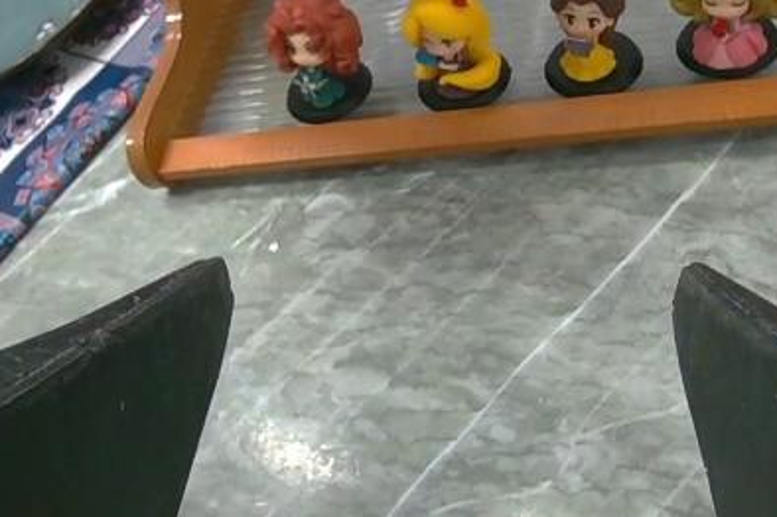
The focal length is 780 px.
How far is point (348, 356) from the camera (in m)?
0.334
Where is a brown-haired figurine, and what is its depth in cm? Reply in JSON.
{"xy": [596, 60], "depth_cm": 35.7}
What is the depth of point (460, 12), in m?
0.336
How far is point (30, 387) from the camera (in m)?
0.086
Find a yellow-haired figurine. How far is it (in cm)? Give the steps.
Position in the image: (464, 72)
Opposite edges: (417, 54), (490, 37)
Size in pixels = √((490 - 417)² + (54 - 37)²) = 75 px
Actual size ≈ 3.6 cm
Distance from the camera = focal length · actual size / size in pixels = 780 · 3.6 / 75 = 37.4 cm
